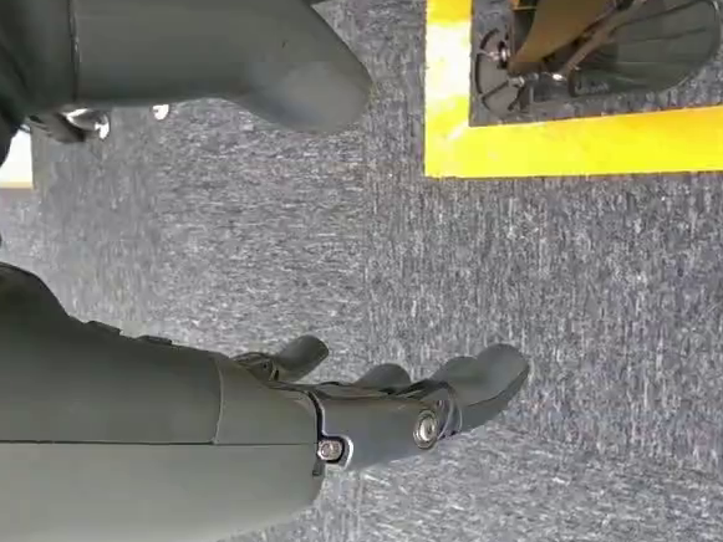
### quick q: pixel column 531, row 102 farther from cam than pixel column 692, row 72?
Yes

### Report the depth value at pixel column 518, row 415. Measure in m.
0.634

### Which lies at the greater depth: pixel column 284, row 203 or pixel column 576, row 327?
pixel column 284, row 203

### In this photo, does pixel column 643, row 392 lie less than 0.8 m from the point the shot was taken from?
Yes

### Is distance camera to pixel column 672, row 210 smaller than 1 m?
Yes

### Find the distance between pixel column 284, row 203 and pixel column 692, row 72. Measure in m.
0.544

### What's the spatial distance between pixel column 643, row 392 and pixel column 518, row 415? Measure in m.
0.145

